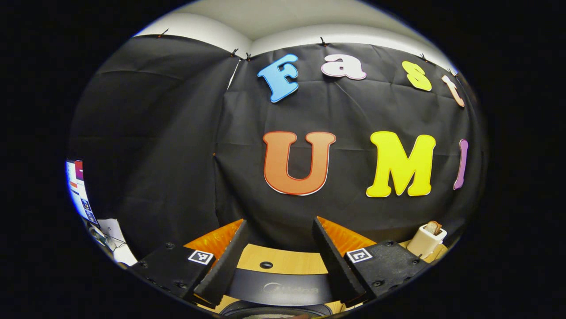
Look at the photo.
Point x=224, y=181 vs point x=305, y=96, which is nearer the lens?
point x=305, y=96
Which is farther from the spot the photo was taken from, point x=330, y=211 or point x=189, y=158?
point x=189, y=158
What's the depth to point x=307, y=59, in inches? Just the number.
22
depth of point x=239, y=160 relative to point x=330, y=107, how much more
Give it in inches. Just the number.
4
